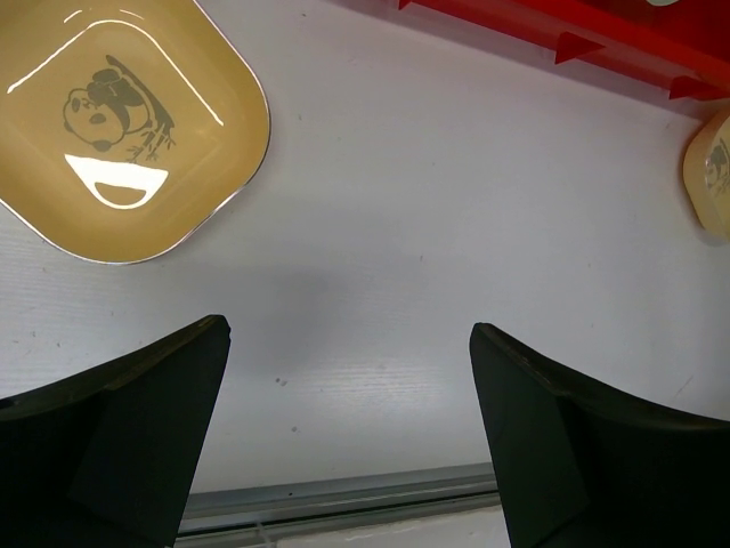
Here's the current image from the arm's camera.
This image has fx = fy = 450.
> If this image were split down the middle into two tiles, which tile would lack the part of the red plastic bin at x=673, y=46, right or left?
left
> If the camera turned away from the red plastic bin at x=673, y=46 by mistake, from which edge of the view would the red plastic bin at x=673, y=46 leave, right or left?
right
